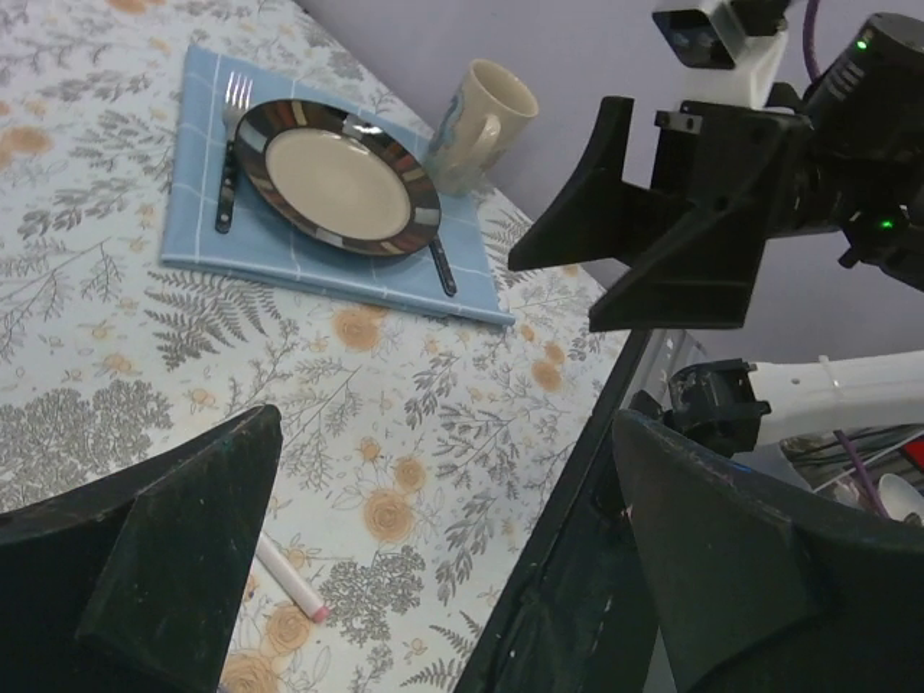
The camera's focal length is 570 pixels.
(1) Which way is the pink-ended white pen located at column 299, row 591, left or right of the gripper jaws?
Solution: Left
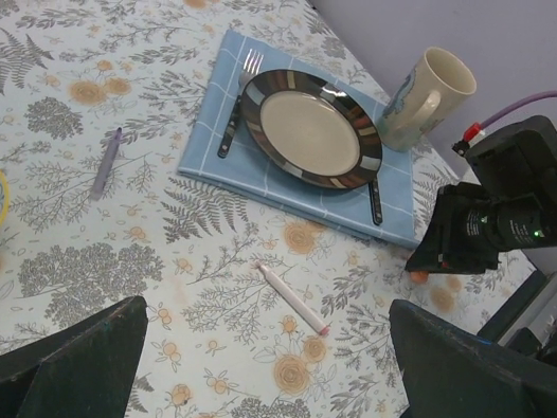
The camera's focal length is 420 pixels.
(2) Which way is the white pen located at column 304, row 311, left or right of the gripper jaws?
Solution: Right
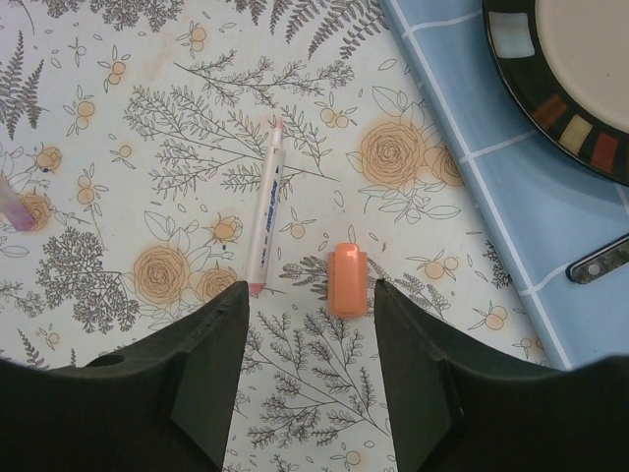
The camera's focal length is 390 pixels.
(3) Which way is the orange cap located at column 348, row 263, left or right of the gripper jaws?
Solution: Right
